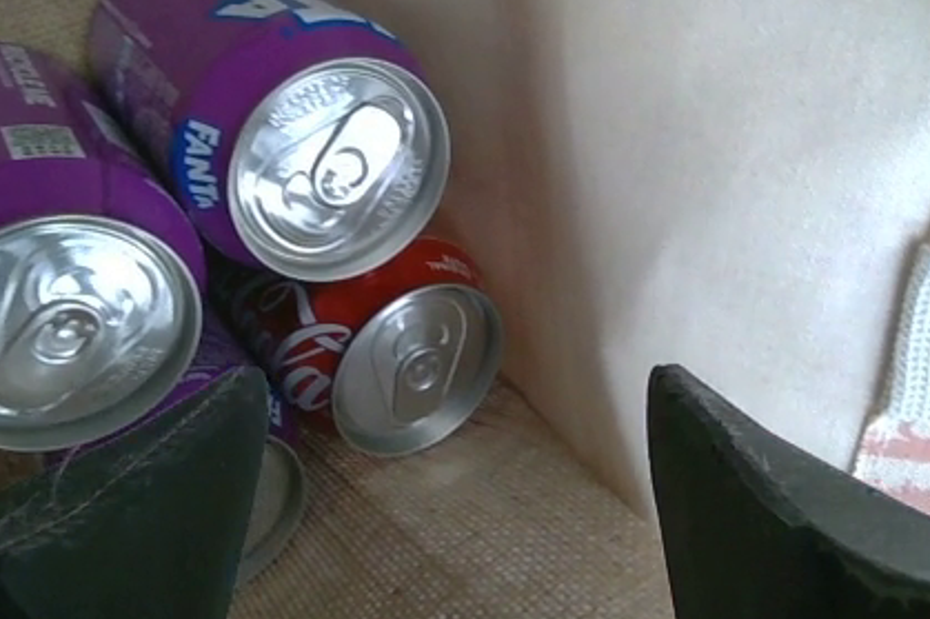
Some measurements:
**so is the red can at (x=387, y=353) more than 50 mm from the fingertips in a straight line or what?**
Yes

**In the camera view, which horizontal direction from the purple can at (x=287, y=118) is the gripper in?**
Right

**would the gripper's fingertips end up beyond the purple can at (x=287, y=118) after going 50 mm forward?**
No

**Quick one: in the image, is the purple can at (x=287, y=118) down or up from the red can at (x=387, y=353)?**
Up

